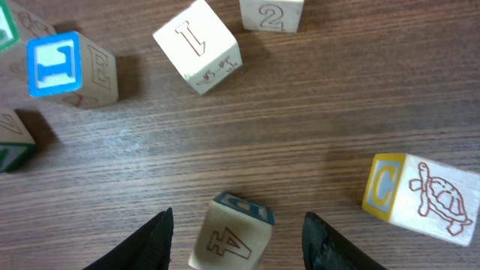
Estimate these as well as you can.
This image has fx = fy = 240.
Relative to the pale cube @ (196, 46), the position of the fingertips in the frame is lower.
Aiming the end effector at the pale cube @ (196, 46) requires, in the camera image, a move up.
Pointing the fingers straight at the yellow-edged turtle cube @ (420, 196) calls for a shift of 7.3 cm right and 0.8 cm up.
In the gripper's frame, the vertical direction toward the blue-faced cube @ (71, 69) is up.
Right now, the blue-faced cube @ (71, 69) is 11.0 cm from the gripper tips.
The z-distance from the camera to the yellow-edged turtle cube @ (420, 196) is 9.6 cm.
